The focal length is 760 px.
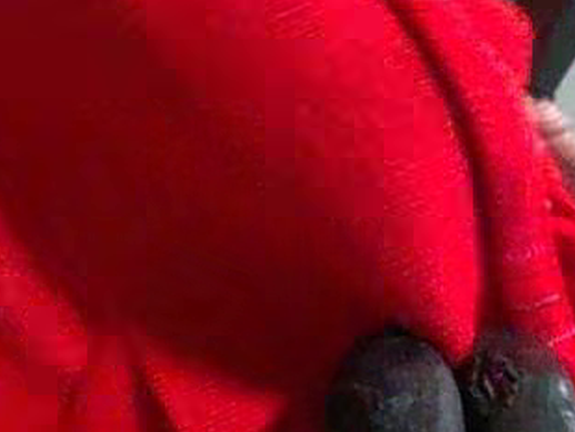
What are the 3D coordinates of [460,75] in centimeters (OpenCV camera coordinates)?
(2.0, -1.6, 8.5)

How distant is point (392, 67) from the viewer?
0.084 metres

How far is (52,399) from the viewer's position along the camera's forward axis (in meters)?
0.108

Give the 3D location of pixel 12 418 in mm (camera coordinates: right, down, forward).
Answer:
(-39, 29, 108)

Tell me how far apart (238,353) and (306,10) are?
43 mm

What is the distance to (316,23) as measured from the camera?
0.270 ft

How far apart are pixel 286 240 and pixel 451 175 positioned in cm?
2.1

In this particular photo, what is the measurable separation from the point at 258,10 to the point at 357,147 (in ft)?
0.057

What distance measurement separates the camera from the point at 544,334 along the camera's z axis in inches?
3.61

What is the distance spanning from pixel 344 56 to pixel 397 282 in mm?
26

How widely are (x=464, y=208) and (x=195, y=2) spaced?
3.8 cm

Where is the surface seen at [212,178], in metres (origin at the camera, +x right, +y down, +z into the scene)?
(-0.009, -0.004, 0.090)

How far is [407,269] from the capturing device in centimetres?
8.6

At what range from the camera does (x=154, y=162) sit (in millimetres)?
92

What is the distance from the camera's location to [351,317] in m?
0.090

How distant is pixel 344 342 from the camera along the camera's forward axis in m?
0.092

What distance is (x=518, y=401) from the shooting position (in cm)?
7.1

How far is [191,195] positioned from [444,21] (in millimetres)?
35
